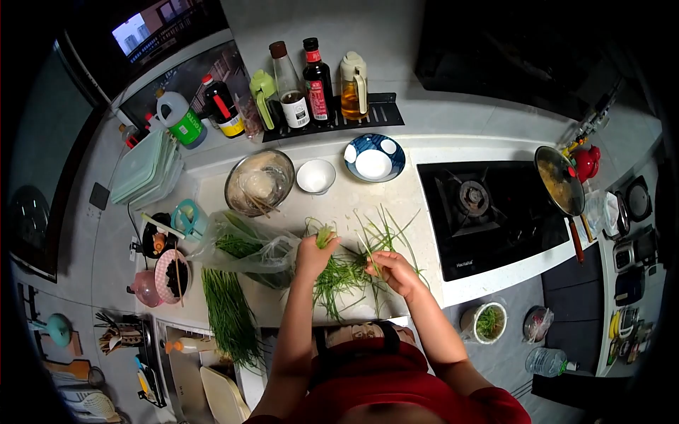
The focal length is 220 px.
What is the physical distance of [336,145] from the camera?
2.496ft

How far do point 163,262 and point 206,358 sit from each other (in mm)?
501

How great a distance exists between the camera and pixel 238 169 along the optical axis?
0.747 m

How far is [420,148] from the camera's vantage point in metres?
0.775

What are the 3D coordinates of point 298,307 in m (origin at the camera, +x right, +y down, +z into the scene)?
(-0.076, 0.175, 0.377)

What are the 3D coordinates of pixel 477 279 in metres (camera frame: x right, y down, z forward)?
(0.461, 0.219, 0.600)

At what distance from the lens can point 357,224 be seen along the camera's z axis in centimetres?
70.2

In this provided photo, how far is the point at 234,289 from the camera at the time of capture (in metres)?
0.622

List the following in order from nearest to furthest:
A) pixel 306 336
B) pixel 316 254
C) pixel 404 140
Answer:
pixel 306 336 < pixel 316 254 < pixel 404 140

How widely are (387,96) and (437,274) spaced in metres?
0.570

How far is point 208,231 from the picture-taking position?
55.8 cm

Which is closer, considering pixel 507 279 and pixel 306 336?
pixel 306 336

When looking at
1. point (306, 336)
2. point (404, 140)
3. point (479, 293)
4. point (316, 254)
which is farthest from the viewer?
point (404, 140)

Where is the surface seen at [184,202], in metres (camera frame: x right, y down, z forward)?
(-0.618, -0.045, 0.709)

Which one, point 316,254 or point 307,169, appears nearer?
point 316,254

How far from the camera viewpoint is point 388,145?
738mm

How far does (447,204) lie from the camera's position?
69.3 centimetres

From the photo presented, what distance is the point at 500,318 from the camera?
3.302ft

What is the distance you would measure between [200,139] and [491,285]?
1230 millimetres

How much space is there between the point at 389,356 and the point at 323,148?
689mm

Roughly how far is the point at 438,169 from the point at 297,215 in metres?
0.534

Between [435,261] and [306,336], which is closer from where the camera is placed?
[306,336]

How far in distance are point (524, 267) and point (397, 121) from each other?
0.722 meters
